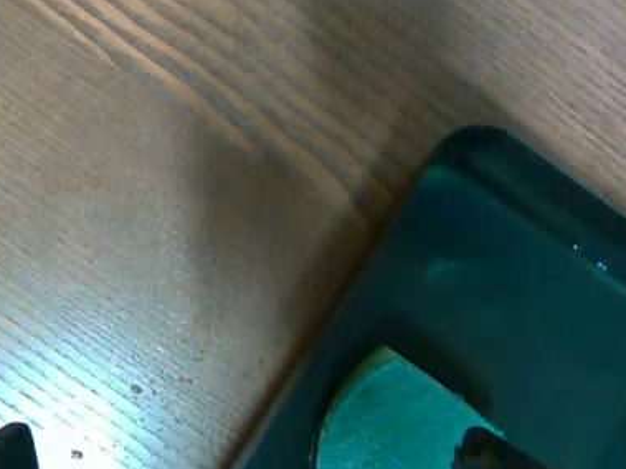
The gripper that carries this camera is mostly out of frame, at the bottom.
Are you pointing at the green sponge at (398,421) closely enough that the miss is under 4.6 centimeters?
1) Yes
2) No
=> 2)
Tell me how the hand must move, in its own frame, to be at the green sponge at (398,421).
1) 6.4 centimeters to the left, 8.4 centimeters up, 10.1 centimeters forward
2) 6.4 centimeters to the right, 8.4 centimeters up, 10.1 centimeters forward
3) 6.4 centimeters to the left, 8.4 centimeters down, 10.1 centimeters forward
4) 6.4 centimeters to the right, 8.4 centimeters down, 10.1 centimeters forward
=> 4)
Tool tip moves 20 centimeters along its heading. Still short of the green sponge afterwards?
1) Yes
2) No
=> 2)
